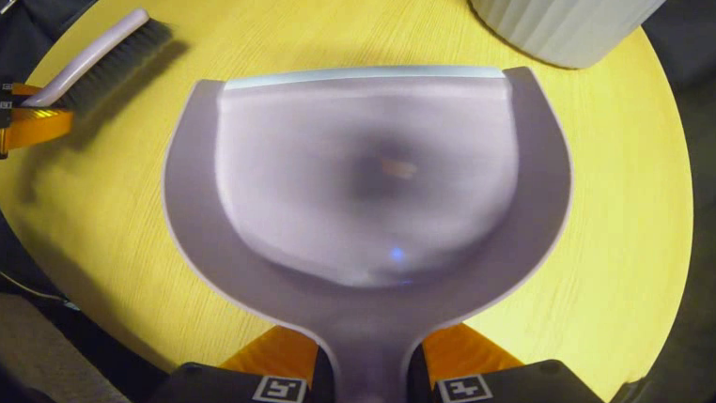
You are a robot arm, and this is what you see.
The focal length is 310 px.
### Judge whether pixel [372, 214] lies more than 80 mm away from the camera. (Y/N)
Y.

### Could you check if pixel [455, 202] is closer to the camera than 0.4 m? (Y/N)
Y.

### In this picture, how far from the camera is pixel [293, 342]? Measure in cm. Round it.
11 cm.

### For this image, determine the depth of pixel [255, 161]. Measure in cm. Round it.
17 cm.

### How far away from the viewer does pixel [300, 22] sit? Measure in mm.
233 mm.

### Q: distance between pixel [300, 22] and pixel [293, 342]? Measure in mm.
286 mm.

